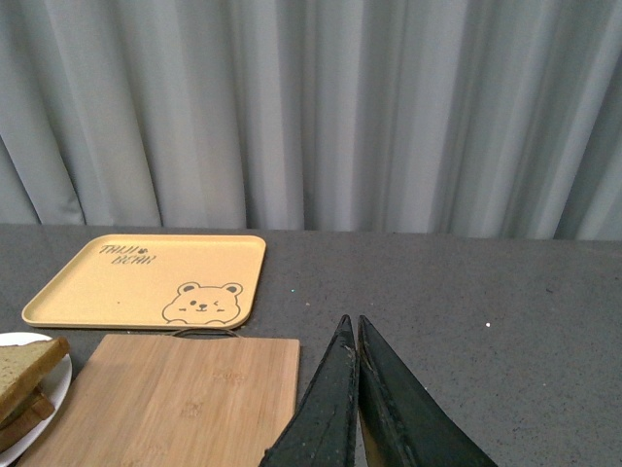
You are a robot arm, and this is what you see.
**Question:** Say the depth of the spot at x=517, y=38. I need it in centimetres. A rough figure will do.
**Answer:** ~56 centimetres

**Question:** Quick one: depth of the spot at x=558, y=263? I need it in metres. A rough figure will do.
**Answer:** ~0.64 metres

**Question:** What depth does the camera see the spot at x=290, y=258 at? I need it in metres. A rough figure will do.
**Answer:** ~0.65 metres

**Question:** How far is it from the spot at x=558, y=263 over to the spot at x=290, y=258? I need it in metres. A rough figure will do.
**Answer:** ~0.45 metres

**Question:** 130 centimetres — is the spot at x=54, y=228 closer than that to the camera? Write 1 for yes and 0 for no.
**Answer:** 1

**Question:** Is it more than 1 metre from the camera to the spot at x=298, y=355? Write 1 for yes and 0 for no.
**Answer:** 0

